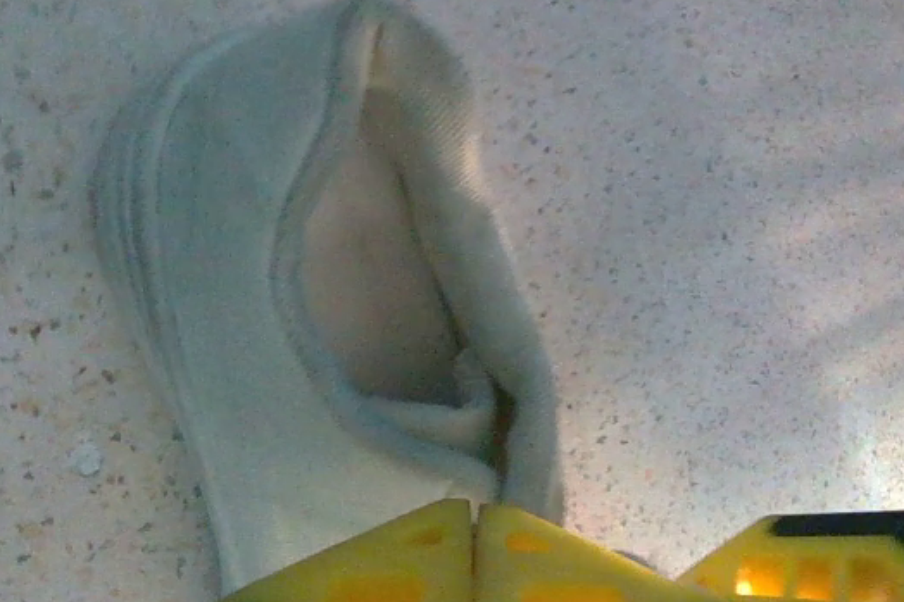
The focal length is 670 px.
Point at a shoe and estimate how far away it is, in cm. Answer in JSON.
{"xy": [306, 221], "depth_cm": 11.1}
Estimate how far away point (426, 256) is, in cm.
14.4
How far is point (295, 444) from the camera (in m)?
0.115
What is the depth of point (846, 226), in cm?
35.4
